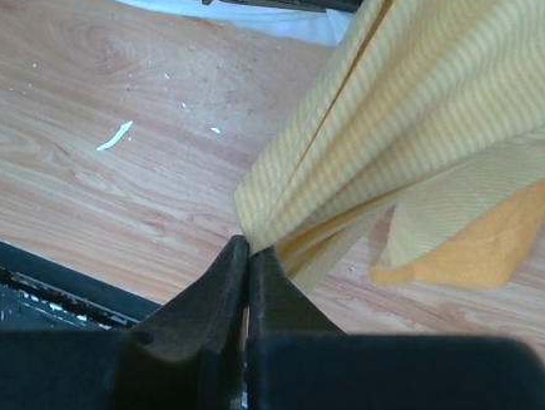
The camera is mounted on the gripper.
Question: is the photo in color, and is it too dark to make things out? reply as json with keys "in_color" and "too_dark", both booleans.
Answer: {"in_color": true, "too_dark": false}

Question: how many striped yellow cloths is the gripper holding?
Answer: just one

Question: What's the straight distance from pixel 482,325 over to the spot seen at 464,53? A rough figure will do.
Answer: 22 cm.

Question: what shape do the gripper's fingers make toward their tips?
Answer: they taper together into a narrow point.

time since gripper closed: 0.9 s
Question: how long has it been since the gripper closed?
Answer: 0.9 s

